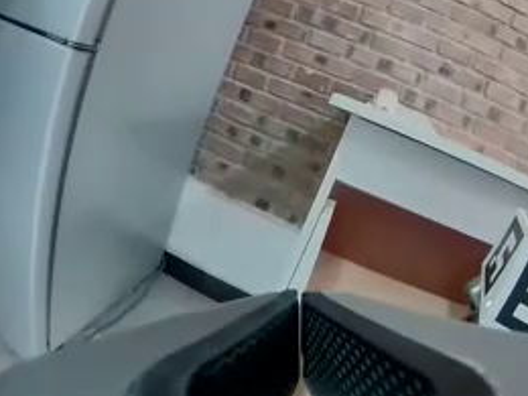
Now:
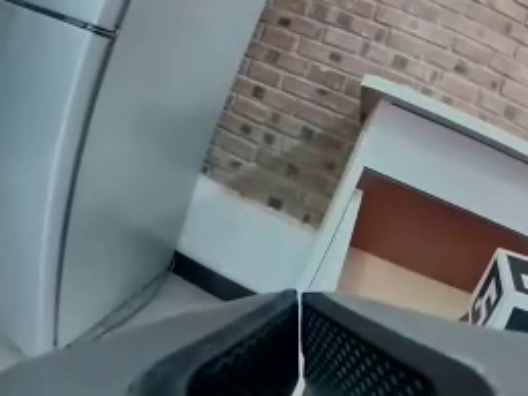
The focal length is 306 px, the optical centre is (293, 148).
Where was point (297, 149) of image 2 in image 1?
[283, 150]
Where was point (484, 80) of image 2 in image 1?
[468, 82]
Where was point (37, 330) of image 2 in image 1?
[30, 332]
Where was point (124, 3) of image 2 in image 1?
[104, 16]
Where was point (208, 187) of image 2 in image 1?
[195, 189]
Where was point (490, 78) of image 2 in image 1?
[474, 80]
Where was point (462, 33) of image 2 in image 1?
[446, 35]
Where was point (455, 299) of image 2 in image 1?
[436, 301]
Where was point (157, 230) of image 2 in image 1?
[147, 231]
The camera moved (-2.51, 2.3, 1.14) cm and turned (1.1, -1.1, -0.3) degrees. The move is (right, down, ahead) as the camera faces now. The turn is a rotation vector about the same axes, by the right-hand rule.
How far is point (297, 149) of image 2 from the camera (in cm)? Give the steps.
Same point in image 1: (283, 150)
Lens distortion: small
Without the rotation = (283, 150) rotated by (-1.1, 1.1, 0.3) degrees = (289, 156)
Shift in x = 289 - 297 = -8 px, too small to triangulate
Depth: about 91.4 cm
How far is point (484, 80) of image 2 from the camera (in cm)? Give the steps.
Same point in image 1: (468, 82)
Lens distortion: too large to triangulate
Depth: about 79.9 cm
